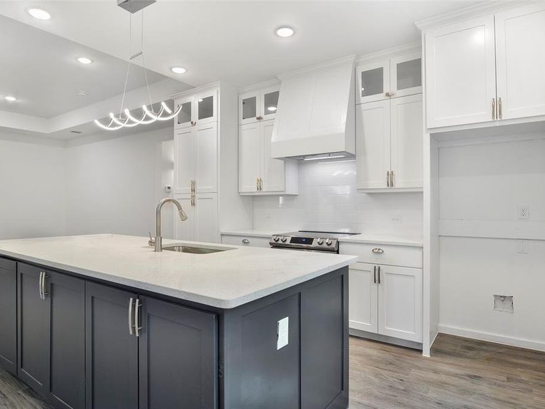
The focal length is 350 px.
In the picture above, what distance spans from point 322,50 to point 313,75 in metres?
0.38

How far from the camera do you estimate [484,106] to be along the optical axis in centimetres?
254

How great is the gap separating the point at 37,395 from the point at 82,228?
19.4 ft

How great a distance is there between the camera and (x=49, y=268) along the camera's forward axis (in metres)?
2.03

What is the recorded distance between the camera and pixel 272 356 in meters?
1.46

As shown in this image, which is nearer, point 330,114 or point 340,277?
point 340,277

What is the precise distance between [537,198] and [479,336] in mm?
1296

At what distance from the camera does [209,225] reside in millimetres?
4185

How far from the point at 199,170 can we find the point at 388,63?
2433 millimetres

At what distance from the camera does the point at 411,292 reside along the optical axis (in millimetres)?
2879

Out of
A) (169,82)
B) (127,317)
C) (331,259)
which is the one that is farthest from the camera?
(169,82)

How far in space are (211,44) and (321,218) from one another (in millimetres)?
2147

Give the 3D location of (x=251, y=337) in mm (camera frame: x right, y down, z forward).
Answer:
(-81, 516, 1348)

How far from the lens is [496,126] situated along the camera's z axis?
2.55 meters

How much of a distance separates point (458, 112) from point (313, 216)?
191cm

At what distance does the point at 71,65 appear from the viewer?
4208 mm

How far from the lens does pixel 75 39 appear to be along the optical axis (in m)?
3.00

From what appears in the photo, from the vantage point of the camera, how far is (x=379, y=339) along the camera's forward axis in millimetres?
3100

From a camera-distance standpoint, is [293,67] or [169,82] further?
[169,82]

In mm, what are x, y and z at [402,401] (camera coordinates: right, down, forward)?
(806, 1214, 2137)

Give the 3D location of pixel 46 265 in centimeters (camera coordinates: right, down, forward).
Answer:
(-131, 35, 200)

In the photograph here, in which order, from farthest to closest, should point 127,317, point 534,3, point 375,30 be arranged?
point 375,30 > point 534,3 > point 127,317

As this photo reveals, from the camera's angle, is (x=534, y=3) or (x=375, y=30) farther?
(x=375, y=30)
